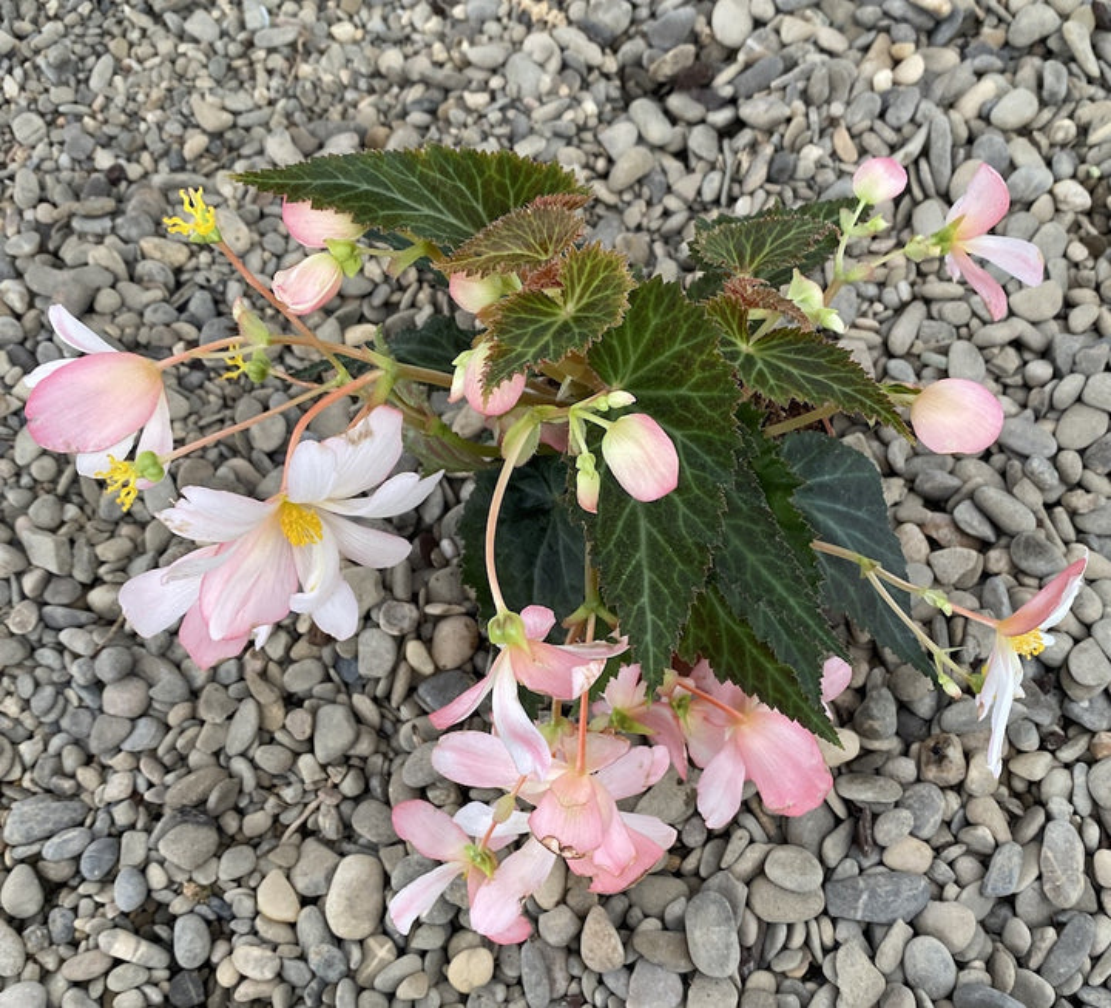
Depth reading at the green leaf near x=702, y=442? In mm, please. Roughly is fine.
538
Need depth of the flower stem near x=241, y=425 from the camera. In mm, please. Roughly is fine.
509
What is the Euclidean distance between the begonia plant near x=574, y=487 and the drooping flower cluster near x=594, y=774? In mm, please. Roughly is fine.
99
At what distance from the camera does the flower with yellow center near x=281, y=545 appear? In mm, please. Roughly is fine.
521
